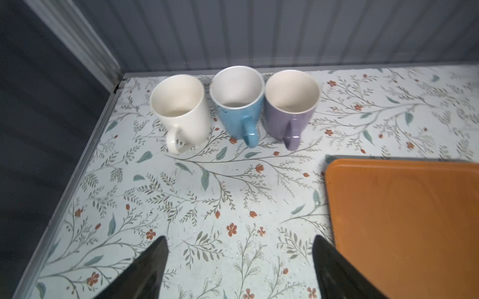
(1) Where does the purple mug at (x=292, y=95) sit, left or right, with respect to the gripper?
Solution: From what I can see, right.
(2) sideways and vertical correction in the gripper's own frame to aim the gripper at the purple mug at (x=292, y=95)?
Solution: The gripper should go 10.1 centimeters to the right and 3.2 centimeters up.
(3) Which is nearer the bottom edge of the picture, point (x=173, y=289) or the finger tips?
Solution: Point (x=173, y=289) is nearer the bottom of the picture than the finger tips.
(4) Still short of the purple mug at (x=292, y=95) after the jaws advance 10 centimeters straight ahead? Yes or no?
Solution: yes
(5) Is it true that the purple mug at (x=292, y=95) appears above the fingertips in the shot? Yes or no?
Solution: Yes.
